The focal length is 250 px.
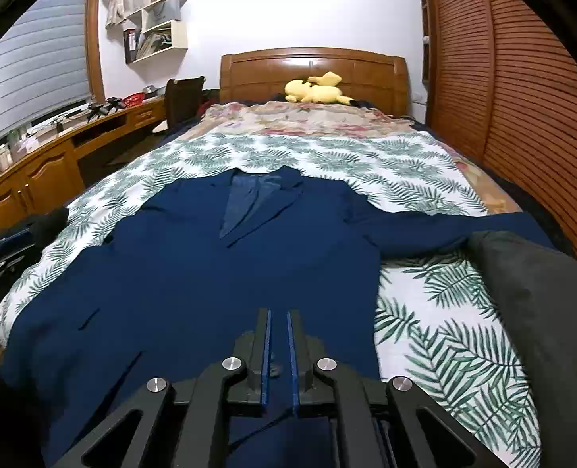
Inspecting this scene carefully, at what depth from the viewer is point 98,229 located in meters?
0.431

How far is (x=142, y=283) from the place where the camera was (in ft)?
0.916

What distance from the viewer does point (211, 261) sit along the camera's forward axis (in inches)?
12.64

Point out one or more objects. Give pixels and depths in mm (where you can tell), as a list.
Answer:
- leaf-print cover (419,163): 620 mm
- navy blue suit jacket (209,270): 307 mm
- wall shelves (157,28)
- wardrobe (518,103)
- outstretched sleeve (459,226): 352 mm

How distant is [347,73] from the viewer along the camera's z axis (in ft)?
4.749

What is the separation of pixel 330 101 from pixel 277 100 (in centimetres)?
35.0

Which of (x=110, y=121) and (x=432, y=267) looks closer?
(x=432, y=267)

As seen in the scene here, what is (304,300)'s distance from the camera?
0.864ft

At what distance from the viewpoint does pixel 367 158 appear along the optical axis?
0.682m

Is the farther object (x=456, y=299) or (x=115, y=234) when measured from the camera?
(x=115, y=234)

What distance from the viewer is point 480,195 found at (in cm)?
44.8

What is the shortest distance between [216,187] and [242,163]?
17.7 cm

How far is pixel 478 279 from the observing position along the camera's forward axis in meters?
0.292

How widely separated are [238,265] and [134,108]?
5.545 ft

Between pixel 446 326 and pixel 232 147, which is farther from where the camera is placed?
pixel 232 147

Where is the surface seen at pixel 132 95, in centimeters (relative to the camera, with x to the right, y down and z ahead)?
(-118.5, -111.4, 139.9)

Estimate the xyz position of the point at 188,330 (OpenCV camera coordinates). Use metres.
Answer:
(-0.103, 0.099, 0.225)

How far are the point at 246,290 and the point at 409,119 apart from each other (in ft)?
5.352
